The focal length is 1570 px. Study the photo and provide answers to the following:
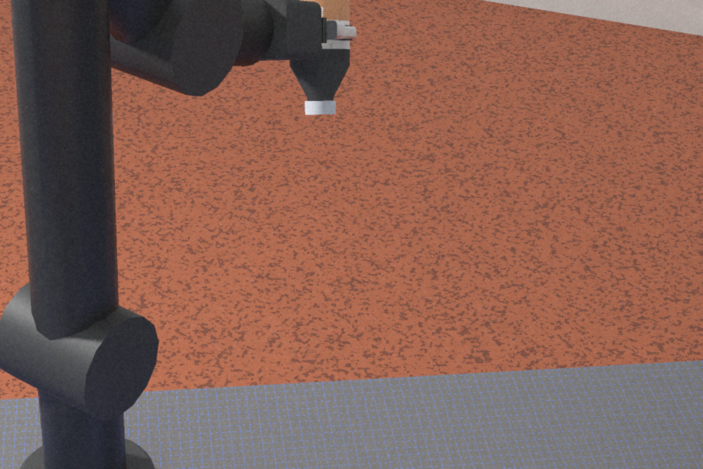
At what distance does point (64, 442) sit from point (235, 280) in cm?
155.1

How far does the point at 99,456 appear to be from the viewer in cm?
139.4

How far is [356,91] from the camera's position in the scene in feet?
11.804

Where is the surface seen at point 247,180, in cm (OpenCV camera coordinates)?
(-21.3, -11.1, 323.9)

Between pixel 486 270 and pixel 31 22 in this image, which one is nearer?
pixel 31 22

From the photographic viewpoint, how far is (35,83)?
1.200 m

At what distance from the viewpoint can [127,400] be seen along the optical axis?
4.483 ft

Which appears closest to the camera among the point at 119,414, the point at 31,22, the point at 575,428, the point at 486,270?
the point at 31,22

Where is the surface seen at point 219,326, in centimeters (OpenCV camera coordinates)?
(-23.6, 16.4, 280.3)

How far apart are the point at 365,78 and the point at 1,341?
2.375 meters

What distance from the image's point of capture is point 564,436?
156.9 cm

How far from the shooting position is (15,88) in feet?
11.641

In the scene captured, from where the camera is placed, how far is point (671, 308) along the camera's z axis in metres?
2.902

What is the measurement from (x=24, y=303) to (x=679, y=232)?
6.602ft

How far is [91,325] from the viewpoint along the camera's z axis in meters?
1.318

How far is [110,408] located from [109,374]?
0.120ft

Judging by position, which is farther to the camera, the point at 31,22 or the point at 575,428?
the point at 575,428

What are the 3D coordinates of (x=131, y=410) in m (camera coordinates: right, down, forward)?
(-0.221, 0.177, 1.578)

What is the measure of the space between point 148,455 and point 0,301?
1.443m

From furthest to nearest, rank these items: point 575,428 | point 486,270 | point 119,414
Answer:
point 486,270
point 575,428
point 119,414

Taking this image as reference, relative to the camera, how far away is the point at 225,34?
4.295 feet

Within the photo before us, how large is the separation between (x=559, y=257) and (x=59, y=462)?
5.825ft

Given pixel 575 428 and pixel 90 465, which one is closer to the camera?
pixel 90 465
